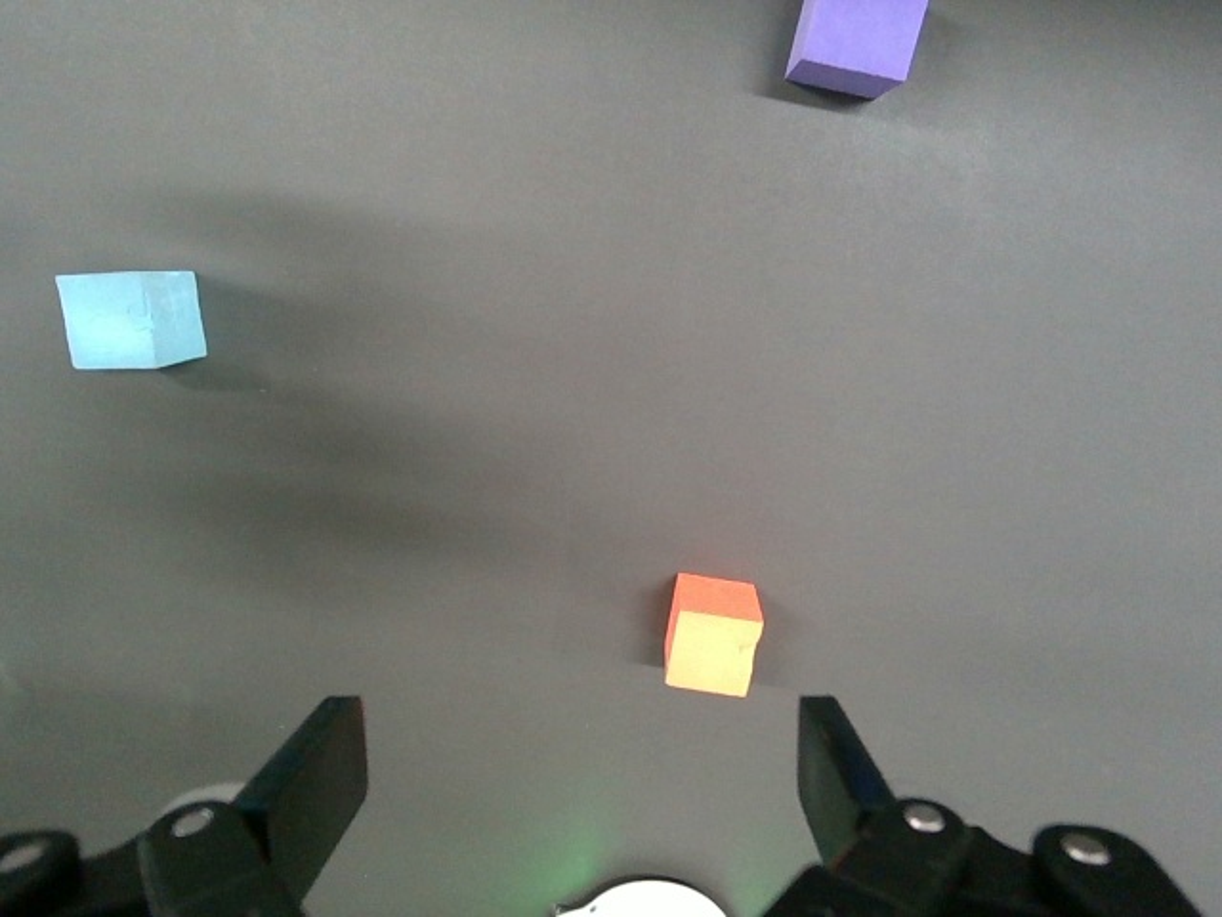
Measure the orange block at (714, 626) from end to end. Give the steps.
Actual size: about 8.3 cm
Opposite edges: (704, 690), (722, 579)
Size in the image = sqrt((722 - 704)^2 + (690 - 579)^2) = 112 px
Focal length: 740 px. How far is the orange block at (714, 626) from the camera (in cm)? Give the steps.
Distance = focal length * actual size / size in the image = 740 * 8.3 / 112 = 54.8 cm
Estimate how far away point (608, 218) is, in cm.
50.5
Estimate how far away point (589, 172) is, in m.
0.497
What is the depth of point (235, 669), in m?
0.620
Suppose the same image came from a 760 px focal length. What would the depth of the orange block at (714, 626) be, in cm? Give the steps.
Distance = focal length * actual size / size in the image = 760 * 8.3 / 112 = 56.3 cm
